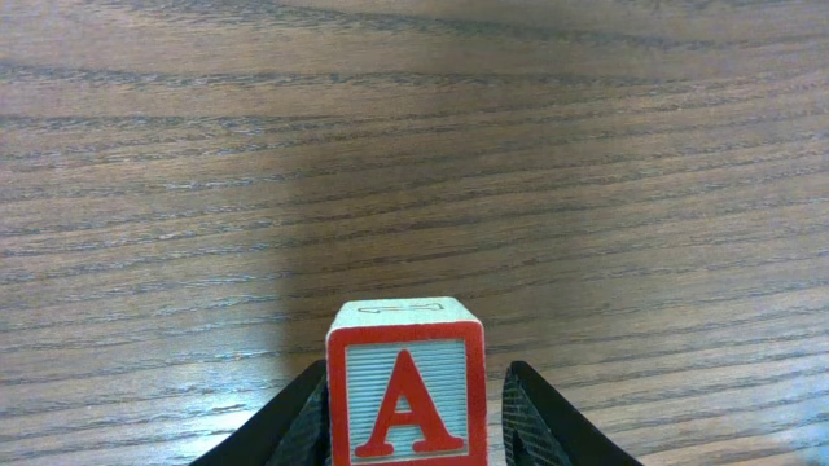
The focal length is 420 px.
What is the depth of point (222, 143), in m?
0.10
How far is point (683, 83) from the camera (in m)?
0.12
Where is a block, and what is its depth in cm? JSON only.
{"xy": [404, 343], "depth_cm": 7.8}
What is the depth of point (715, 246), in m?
0.12
